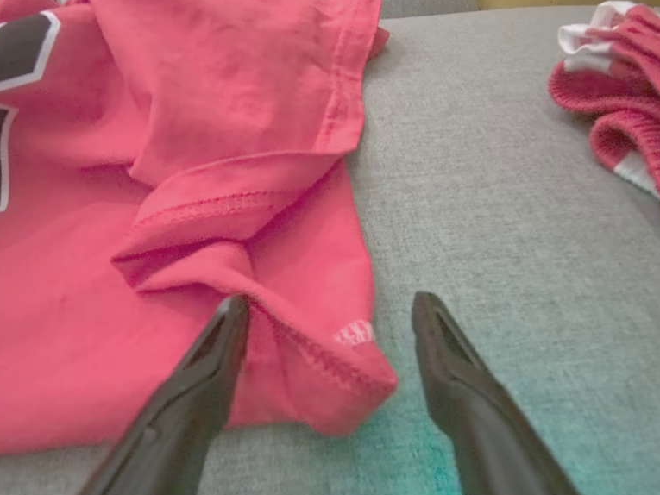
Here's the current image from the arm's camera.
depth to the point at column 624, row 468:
9.6 centimetres.
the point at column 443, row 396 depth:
8.2 centimetres.
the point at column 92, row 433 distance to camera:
9.7 centimetres.
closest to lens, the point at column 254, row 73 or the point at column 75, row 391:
The point at column 75, row 391.
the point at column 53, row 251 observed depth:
13.6 centimetres.
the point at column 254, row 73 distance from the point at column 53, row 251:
9.3 centimetres.
